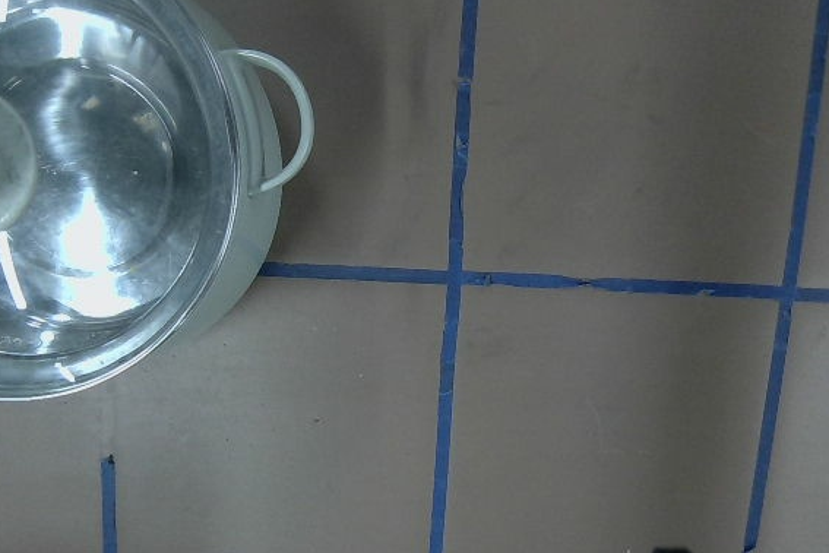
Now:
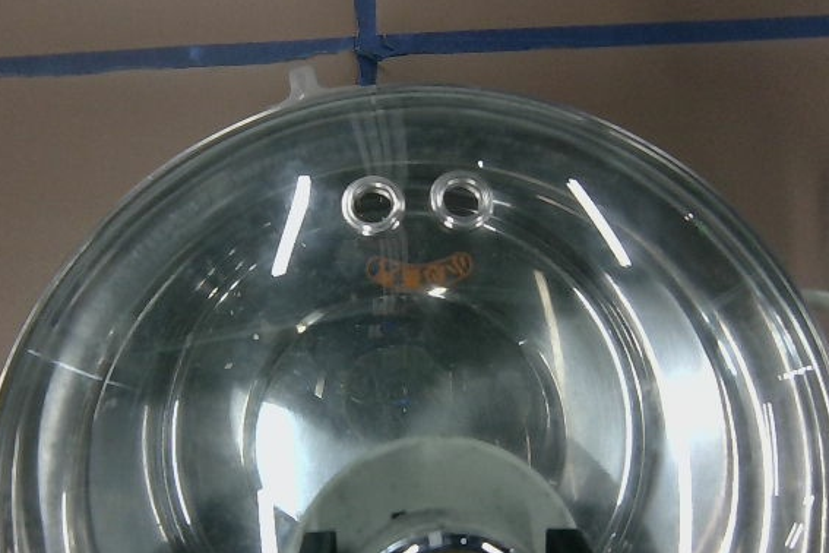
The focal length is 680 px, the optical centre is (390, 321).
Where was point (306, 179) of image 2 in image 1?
out of view
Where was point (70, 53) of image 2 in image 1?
out of view
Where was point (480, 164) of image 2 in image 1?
out of view
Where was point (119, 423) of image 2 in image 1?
out of view
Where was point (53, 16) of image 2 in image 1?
out of view
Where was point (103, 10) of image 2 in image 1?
out of view
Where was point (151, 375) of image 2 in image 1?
out of view
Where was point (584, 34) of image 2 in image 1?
out of view
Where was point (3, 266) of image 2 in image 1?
out of view
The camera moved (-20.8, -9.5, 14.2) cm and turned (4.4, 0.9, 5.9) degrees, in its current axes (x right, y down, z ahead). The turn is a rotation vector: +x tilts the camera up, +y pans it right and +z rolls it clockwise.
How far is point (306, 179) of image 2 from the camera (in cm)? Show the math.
In image 1: out of view, so can't triangulate
Depth ≈ 20.3 cm
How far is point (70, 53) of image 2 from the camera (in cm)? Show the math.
In image 1: out of view, so can't triangulate
Depth ≈ 30.9 cm
